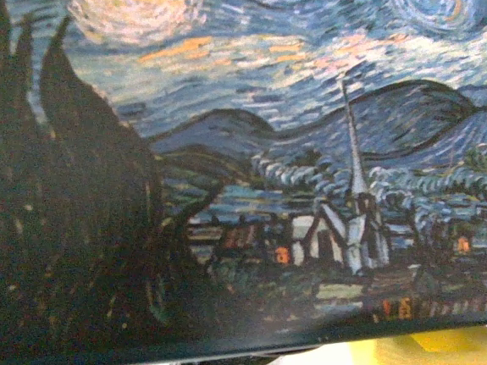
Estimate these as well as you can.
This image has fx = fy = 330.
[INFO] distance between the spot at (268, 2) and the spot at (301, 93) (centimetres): 1.8
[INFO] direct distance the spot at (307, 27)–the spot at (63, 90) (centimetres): 4.4
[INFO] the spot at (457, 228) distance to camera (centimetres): 6.2
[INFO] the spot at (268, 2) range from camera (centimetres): 6.1
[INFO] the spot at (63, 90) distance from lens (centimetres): 5.2
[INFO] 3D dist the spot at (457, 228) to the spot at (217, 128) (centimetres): 4.8
